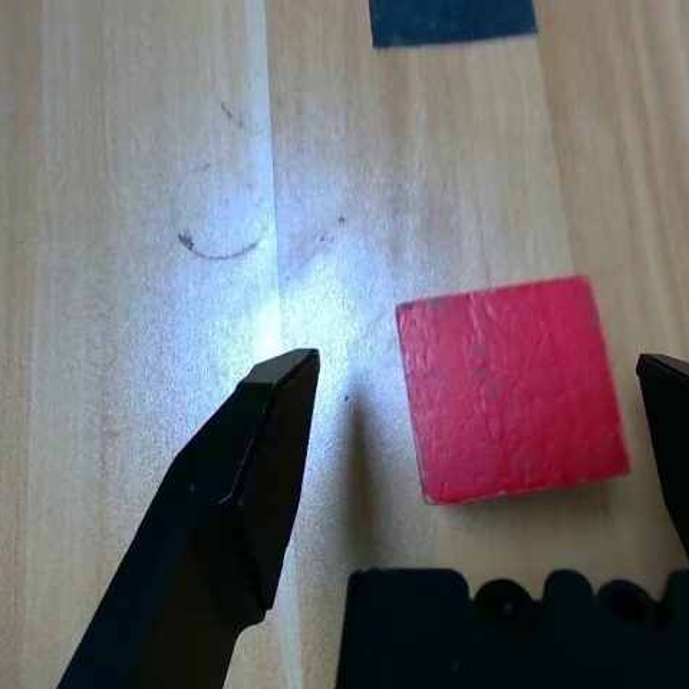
Question: How wide is the red block, for grasping purposes?
Answer: From the image, the width of the red block is estimated at 1.5 inches.

Question: Depth reading at the red block?
Answer: The distance between the lens and the red block is 4.2 inches.

